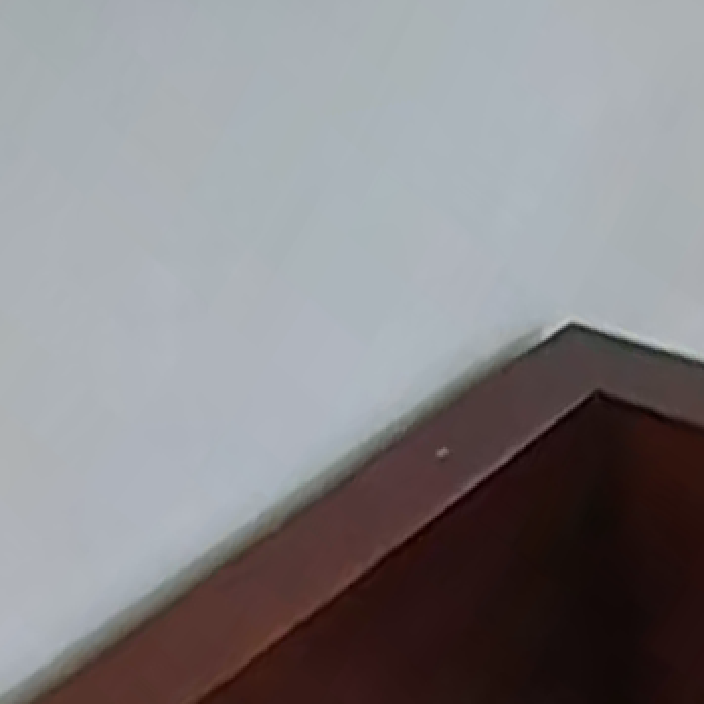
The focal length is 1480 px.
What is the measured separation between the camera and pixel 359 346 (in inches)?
35.13

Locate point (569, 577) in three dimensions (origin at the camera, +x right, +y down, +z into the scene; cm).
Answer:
(12.6, 13.0, 85.1)

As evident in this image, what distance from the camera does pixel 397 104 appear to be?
0.844m

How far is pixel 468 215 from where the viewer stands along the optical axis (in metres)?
0.926

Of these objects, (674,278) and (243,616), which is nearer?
(243,616)

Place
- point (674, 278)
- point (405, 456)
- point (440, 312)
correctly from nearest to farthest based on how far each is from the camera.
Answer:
point (405, 456) → point (440, 312) → point (674, 278)

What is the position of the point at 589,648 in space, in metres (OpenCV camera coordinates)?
(0.142, 0.177, 0.874)

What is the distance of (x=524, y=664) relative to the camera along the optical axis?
0.854 m

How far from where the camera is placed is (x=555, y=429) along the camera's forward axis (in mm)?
813

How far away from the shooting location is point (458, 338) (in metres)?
0.964

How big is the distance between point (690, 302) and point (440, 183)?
30.9 centimetres

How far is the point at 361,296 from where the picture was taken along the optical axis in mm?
877

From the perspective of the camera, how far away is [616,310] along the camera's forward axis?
106.1 centimetres

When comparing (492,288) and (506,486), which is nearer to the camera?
(506,486)

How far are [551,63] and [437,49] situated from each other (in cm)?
11.0

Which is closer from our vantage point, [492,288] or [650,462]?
[650,462]

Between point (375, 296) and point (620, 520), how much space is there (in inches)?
7.68

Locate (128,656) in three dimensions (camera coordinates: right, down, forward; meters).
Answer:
(-0.102, 0.139, 0.664)

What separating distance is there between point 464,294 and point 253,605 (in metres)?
0.329

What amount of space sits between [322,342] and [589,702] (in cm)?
27.1

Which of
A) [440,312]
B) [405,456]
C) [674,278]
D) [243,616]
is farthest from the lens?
[674,278]

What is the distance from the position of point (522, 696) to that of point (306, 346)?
0.242 metres

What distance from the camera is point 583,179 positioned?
99.5cm
